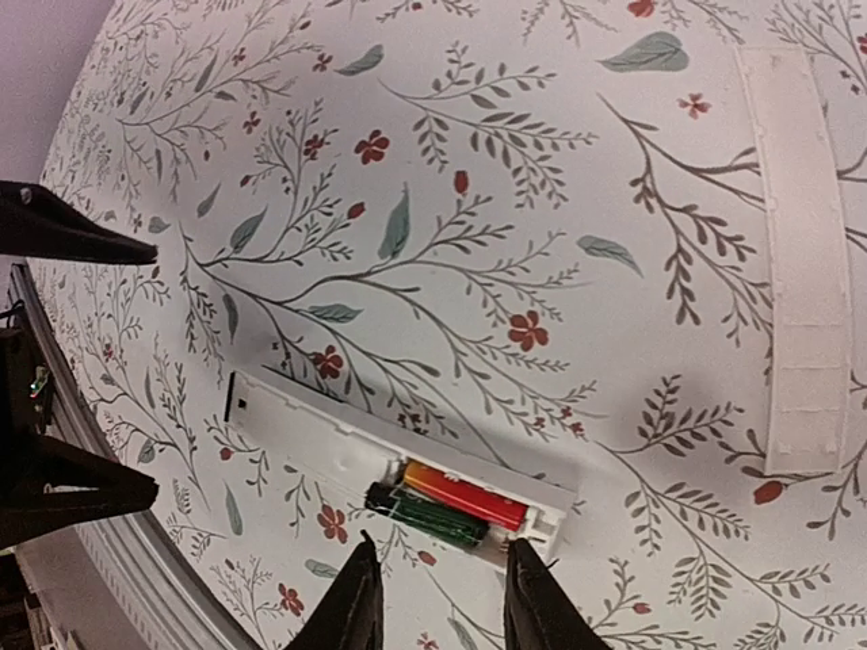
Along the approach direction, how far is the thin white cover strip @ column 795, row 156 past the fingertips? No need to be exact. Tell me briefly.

Roughly 7 cm ahead of the tips.

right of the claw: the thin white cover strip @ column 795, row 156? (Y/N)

Y.

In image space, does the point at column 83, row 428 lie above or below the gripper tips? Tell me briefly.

The point at column 83, row 428 appears above the gripper tips in the image.

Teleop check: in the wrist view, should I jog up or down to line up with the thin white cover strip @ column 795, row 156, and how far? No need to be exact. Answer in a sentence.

You need 9 cm up.

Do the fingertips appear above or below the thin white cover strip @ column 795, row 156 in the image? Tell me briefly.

The fingertips appear below the thin white cover strip @ column 795, row 156 in the image.

